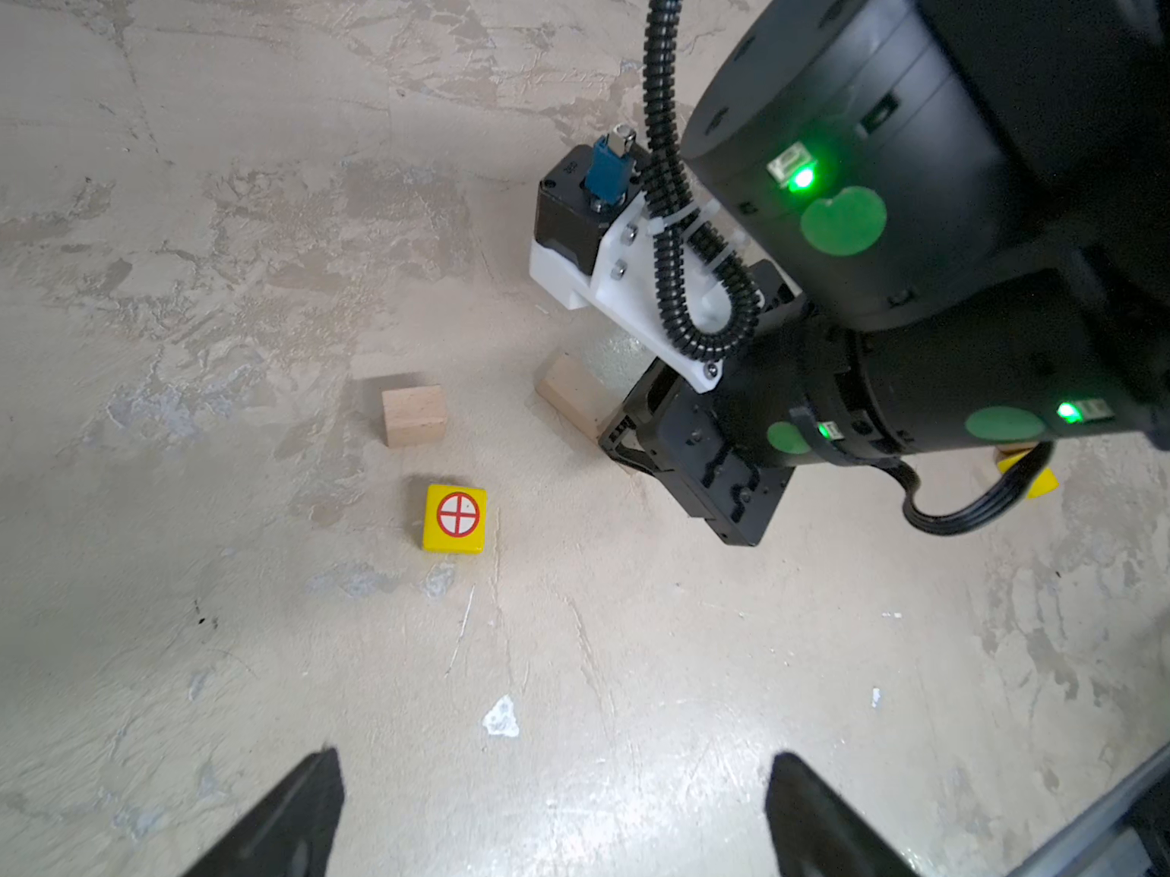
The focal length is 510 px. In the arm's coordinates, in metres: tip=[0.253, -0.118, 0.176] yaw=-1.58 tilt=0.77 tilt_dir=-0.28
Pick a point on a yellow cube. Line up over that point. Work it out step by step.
Yellow cube: pixel (454, 533)
Spot straight below the gripper: (463, 644)
Offset right in the picture ≈ -0.008 m
Offset up in the picture ≈ 0.049 m
Picture right, in the arm's axes = (cos(yaw), sin(yaw)) = (cos(-1.58), sin(-1.58)) = (-0.009, -1.000)
Picture up, in the arm's axes = (-sin(yaw), cos(yaw)) = (1.000, -0.009)
Move = offset right × picture right + offset up × picture up = -0.008 × (-0.009, -1.000) + 0.049 × (1.000, -0.009) = (0.049, 0.008) m
Target = tip + move = (0.253, -0.118) + (0.049, 0.008) = (0.302, -0.110) m
Distance to move = √(0.049² + 0.008²) = 0.050 m
Lined up to begin with (within 0.02 m)? 0.050 ≥ 0.02, so no
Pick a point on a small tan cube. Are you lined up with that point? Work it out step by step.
Small tan cube: pixel (413, 406)
Spot straight below the gripper: (463, 644)
Offset right in the picture ≈ -0.031 m
Offset up in the picture ≈ 0.105 m
Picture right, in the arm's axes = (cos(yaw), sin(yaw)) = (cos(-1.58), sin(-1.58)) = (-0.009, -1.000)
Picture up, in the arm's axes = (-sin(yaw), cos(yaw)) = (1.000, -0.009)
Move = offset right × picture right + offset up × picture up = -0.031 × (-0.009, -1.000) + 0.105 × (1.000, -0.009) = (0.105, 0.030) m
Target = tip + move = (0.253, -0.118) + (0.105, 0.030) = (0.358, -0.088) m
Distance to move = √(0.105² + 0.030²) = 0.109 m
Lined up (within 0.02 m)? 0.109 ≥ 0.02, so no
